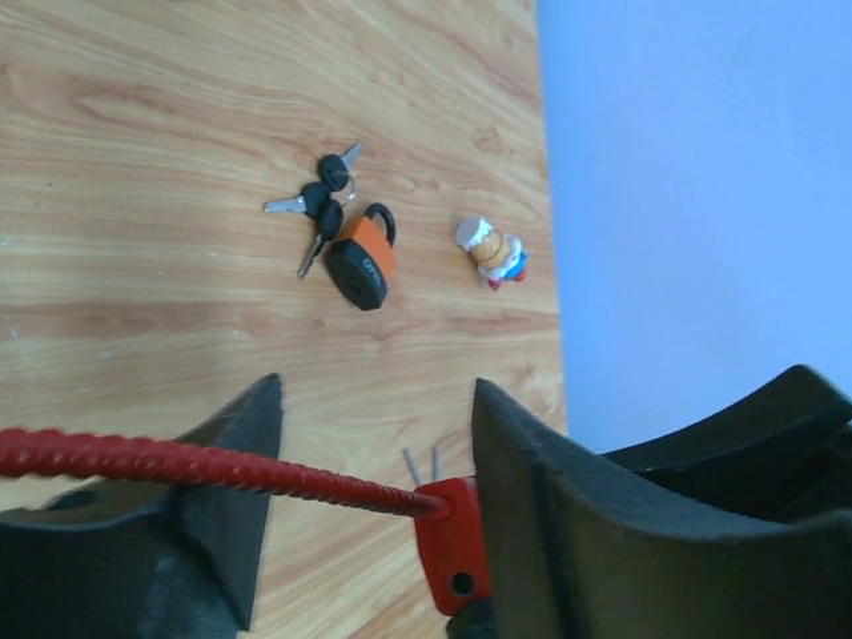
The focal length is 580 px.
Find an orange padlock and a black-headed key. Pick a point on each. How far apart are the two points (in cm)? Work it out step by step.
Orange padlock: pixel (361, 253), depth: about 34.7 cm
Black-headed key: pixel (330, 220), depth: about 34.5 cm
Difference in the image plane: about 2.7 cm
Depth difference = 34.7 - 34.5 = 0.2 cm
Total distance = sqrt(difference in the image plane^2 + depth difference^2) = sqrt(2.7^2 + 0.2^2) = 2.7 cm
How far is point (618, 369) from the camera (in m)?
0.704
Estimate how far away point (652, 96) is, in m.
0.671
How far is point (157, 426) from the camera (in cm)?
25.6
